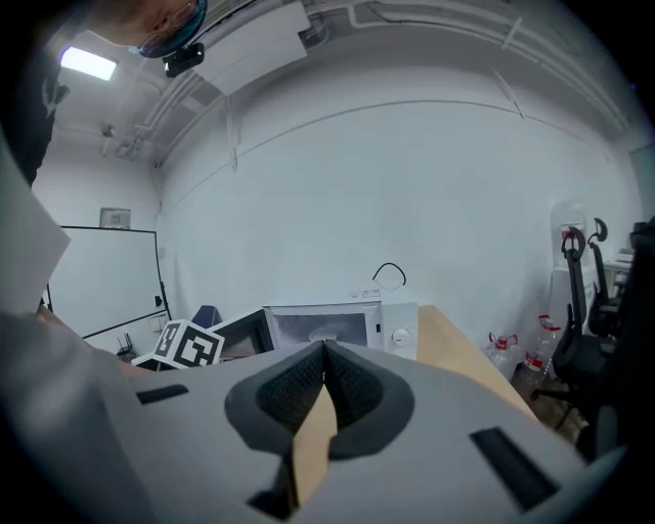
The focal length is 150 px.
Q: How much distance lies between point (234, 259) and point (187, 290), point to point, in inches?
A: 36.0
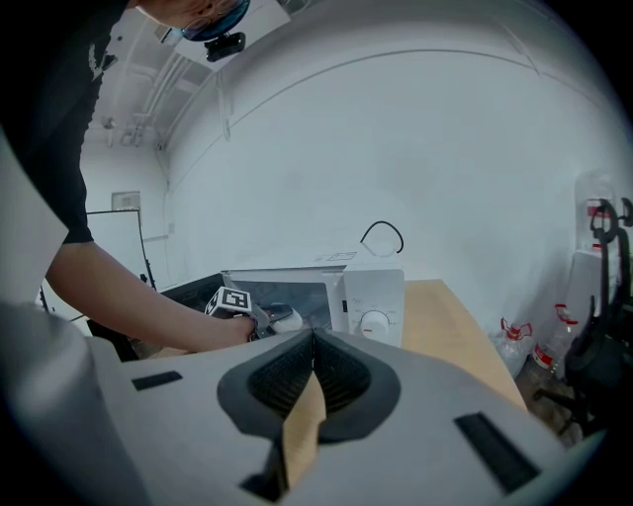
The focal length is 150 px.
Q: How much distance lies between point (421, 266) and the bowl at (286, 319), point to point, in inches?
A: 25.6
